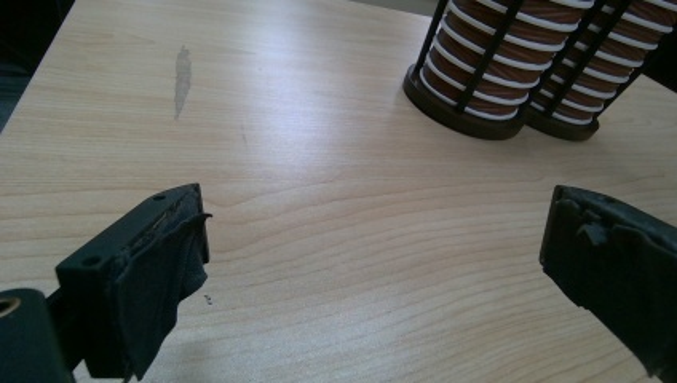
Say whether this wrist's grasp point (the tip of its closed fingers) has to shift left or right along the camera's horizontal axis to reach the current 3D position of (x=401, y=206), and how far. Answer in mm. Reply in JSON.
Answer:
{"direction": "right", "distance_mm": 24}

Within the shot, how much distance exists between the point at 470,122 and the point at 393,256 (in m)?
0.145

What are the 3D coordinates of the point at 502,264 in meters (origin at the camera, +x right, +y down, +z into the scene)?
(0.084, 0.038, 0.176)

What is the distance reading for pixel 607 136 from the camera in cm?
33.9

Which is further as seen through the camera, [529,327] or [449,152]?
[449,152]

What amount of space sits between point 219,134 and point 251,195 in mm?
48

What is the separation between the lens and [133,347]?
0.063 metres

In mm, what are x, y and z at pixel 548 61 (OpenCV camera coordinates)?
(146, -89, 237)

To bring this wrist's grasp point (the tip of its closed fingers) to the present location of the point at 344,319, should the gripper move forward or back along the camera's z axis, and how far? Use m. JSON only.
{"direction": "forward", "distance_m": 0.021}

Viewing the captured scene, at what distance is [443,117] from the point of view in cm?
26.3

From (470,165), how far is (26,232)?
0.771ft

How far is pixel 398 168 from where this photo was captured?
21.3 centimetres

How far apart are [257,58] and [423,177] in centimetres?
16.0

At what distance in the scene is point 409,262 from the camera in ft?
0.531

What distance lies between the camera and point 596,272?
73 mm

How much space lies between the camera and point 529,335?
14.8cm

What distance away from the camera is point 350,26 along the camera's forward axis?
383 mm

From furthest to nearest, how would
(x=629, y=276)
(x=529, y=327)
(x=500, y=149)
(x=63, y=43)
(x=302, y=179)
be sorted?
(x=500, y=149) → (x=63, y=43) → (x=302, y=179) → (x=529, y=327) → (x=629, y=276)

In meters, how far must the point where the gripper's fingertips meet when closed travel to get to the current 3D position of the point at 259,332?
0.059

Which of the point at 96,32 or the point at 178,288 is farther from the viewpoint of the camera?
the point at 96,32

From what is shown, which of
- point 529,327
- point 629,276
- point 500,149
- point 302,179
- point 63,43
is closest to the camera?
point 629,276

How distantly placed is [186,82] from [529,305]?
23.2 cm

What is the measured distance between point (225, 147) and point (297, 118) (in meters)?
0.055

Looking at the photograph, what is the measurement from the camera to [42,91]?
0.595 ft

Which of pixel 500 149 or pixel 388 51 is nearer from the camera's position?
pixel 500 149

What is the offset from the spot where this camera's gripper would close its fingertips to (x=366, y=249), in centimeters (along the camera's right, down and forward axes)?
(0.3, 2.1, 4.8)

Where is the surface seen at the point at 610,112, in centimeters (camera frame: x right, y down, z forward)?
(32.0, -9.1, 40.0)
